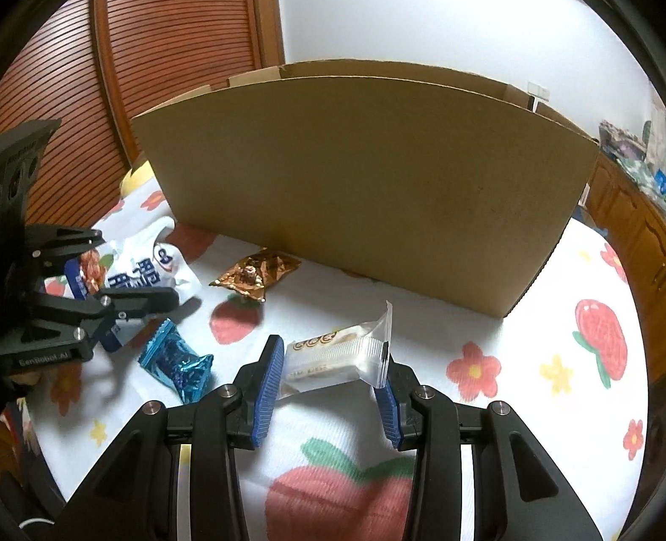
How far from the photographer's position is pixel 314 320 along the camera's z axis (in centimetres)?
14.2

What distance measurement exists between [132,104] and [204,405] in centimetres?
85.8

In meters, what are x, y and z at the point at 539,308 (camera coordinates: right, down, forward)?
(0.140, 0.025, 0.134)

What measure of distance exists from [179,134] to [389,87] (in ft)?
0.427

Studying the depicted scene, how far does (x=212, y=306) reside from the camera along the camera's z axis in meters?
0.151

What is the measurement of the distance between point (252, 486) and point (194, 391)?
52 mm

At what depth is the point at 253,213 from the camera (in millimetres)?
158

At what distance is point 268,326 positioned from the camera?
140mm

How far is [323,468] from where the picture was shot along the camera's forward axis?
0.292ft

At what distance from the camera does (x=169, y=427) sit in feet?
0.176

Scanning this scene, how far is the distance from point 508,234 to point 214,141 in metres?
0.154

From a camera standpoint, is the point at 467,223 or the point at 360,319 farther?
the point at 360,319

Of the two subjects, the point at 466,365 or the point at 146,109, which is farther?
the point at 146,109

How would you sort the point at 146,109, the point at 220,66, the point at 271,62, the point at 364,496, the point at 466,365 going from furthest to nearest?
the point at 271,62, the point at 220,66, the point at 146,109, the point at 466,365, the point at 364,496

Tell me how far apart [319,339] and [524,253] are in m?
0.098

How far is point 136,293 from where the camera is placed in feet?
0.362

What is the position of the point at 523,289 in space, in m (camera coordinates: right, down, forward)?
(0.098, 0.009, 0.108)

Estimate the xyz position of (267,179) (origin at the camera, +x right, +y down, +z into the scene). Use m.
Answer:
(-0.035, -0.049, 0.130)

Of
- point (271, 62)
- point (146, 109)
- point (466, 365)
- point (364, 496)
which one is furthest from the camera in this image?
point (271, 62)

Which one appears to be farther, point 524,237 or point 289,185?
point 289,185

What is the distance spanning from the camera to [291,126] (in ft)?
0.326

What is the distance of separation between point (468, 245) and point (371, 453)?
103 mm

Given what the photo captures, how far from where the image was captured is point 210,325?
0.142 meters
